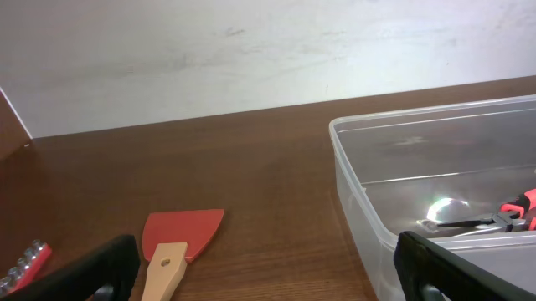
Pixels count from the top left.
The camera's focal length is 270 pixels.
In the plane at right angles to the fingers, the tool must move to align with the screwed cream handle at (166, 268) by 10 cm left and 15 cm down.
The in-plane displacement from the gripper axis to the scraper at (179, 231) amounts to 10 cm left and 15 cm down.
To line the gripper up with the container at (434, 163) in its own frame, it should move 22 cm right and 10 cm down.
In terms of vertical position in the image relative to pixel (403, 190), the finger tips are further down.
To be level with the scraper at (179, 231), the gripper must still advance 17 cm.
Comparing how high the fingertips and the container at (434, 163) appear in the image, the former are lower.
